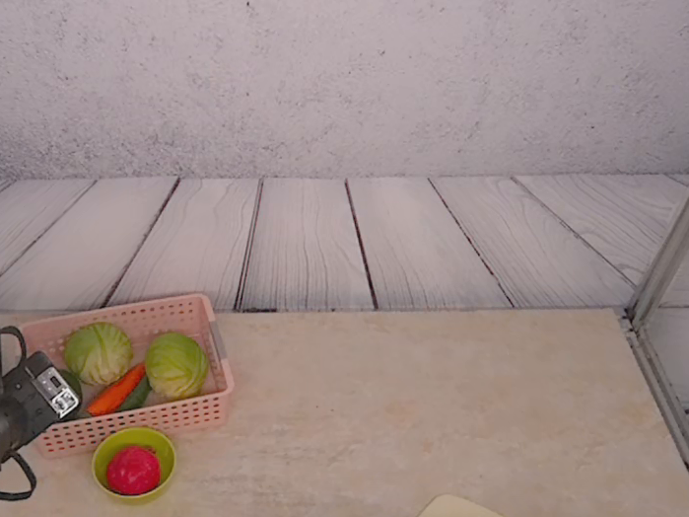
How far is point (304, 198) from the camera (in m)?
1.104
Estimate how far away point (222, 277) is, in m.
1.216
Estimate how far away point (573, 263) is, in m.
1.203
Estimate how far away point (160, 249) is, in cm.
118.0
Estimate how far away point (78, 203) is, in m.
1.112
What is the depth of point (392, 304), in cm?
126.9
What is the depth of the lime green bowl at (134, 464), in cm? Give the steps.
Edge pixels: (90, 464), (178, 464)
Real size ≈ 11.7 cm
Size in the image = 178 - 90 = 88 px
Focal length ≈ 740 px
Distance = focal length × real size / size in the image = 740 × 11.7 / 88 = 98.4 cm
